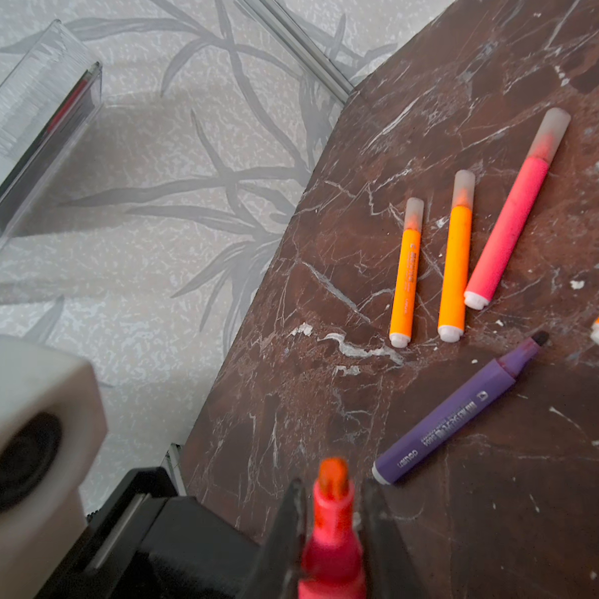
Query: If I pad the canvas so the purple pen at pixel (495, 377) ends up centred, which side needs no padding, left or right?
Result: left
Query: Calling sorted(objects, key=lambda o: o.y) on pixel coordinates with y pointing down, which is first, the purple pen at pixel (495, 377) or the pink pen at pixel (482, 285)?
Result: the pink pen
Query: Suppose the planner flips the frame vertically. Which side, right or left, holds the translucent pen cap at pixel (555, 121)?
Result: right
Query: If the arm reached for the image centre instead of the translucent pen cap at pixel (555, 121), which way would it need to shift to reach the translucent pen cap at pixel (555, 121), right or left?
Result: right
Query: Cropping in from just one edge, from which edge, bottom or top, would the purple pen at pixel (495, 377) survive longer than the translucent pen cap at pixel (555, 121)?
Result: top
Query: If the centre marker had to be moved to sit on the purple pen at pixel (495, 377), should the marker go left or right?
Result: right
